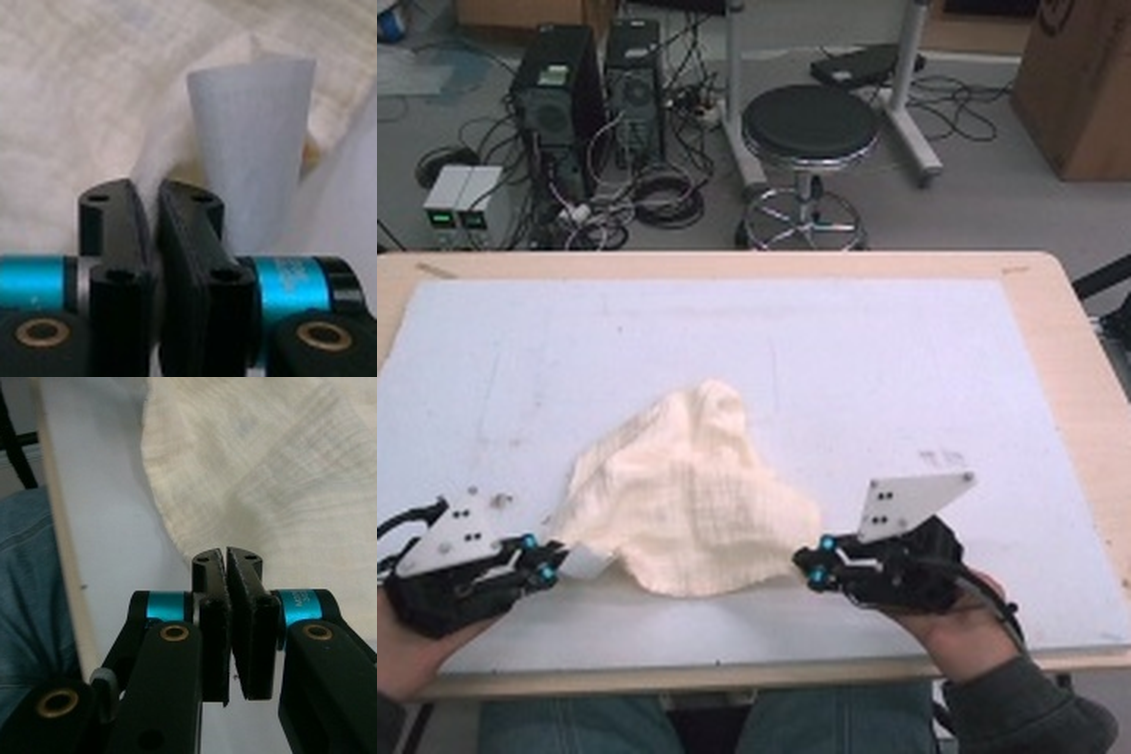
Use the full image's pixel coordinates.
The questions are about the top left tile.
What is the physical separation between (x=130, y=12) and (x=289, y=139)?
0.221 ft

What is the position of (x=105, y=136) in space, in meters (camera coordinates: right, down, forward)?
(-0.024, -0.015, 0.176)

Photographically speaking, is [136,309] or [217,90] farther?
[217,90]

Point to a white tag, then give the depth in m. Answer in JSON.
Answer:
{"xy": [251, 125], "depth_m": 0.155}

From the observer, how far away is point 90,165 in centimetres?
16.5

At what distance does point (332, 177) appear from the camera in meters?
0.206

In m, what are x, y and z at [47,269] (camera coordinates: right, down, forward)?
(-0.020, 0.011, 0.086)

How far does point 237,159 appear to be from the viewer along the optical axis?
0.153 meters

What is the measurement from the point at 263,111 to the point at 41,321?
98 millimetres

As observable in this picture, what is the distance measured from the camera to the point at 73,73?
0.599ft

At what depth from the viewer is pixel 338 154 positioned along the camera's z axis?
212 mm

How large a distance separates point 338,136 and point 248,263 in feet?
0.406

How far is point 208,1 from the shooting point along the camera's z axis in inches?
8.03

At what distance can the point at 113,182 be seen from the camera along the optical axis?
0.399 ft

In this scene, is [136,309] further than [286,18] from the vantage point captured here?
No

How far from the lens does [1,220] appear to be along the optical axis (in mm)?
148
